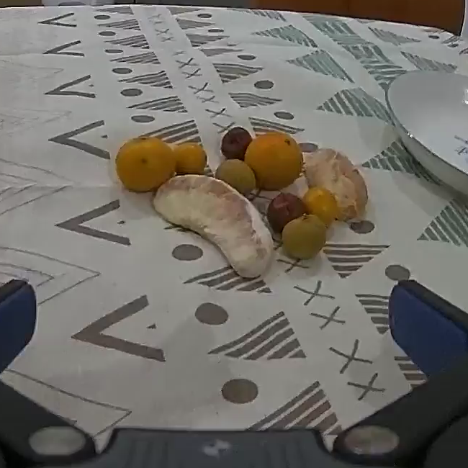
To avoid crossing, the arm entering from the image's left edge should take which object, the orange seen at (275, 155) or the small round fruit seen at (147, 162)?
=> the small round fruit
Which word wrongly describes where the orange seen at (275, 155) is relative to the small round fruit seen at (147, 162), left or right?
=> left
